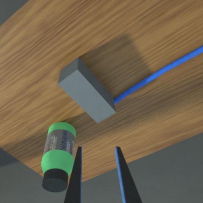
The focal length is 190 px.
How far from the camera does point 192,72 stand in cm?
24.5

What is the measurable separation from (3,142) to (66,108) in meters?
0.127

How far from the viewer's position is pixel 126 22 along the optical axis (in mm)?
203

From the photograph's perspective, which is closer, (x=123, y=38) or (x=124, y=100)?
(x=123, y=38)

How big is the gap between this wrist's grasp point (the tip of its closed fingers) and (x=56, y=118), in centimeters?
15.0

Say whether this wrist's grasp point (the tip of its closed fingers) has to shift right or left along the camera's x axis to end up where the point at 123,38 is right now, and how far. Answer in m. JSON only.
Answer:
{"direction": "right", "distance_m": 0.027}

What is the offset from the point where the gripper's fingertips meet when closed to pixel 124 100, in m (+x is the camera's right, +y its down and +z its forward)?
(0.034, -0.036, 0.125)

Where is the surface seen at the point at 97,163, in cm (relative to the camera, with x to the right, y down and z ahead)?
(-0.7, 11.3, 34.2)

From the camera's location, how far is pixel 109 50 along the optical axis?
8.64 inches

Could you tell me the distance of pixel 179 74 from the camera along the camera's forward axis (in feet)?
0.806

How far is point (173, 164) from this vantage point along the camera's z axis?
356 mm

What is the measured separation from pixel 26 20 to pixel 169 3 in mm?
148

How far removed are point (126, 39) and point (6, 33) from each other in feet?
0.432

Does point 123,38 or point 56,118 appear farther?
point 56,118

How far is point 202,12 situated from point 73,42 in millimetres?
139

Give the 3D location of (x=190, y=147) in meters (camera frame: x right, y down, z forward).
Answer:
(0.150, 0.079, 0.331)

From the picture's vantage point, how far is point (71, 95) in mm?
212

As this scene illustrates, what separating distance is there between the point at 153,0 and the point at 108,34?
0.055 meters

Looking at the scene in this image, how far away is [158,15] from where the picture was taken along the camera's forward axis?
0.202m

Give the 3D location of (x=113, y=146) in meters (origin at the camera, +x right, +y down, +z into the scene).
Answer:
(0.020, 0.075, 0.317)

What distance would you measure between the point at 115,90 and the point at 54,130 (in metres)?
0.103

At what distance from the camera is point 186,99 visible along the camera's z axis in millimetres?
270

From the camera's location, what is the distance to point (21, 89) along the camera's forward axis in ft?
0.790
